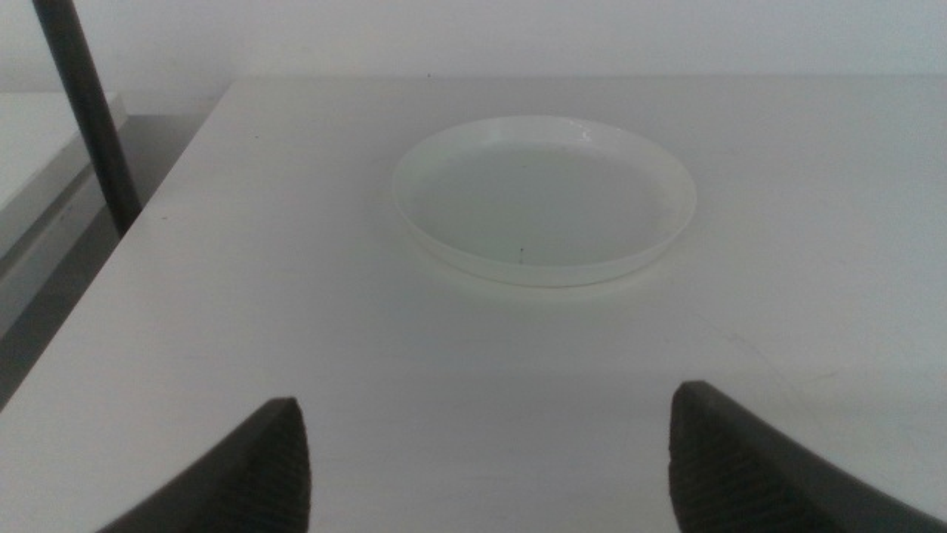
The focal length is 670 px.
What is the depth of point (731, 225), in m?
0.400
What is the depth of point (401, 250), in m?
0.383
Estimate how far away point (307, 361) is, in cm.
31.0
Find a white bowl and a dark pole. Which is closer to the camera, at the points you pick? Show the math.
White bowl: pixel (546, 199), depth ≈ 42.3 cm
Dark pole: pixel (89, 110), depth ≈ 37.6 cm
Depths: 37.6 < 42.3
Answer: dark pole
